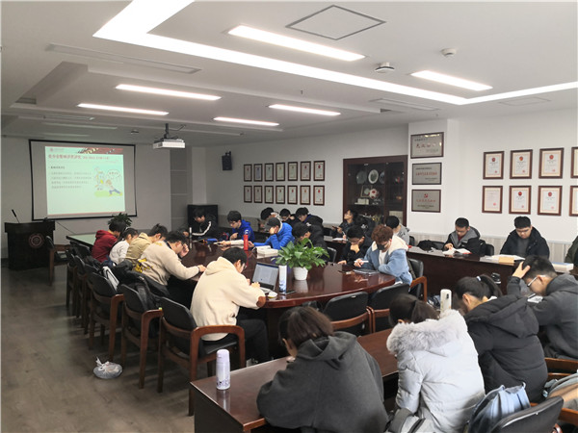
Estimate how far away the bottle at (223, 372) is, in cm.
206.2
